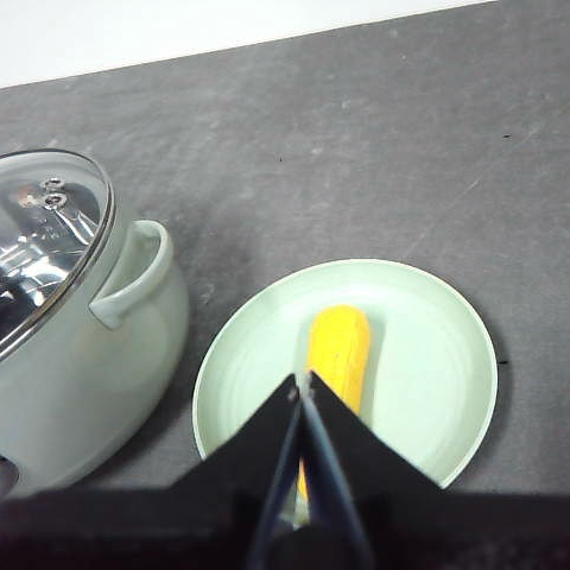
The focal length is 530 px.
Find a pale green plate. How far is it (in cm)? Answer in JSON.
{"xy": [436, 356], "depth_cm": 35.9}
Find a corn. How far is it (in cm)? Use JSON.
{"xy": [341, 342], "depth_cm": 34.6}
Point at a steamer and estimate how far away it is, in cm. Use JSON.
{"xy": [92, 368], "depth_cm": 32.1}
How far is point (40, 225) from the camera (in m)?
0.440
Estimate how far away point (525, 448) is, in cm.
31.0
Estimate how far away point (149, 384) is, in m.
0.364
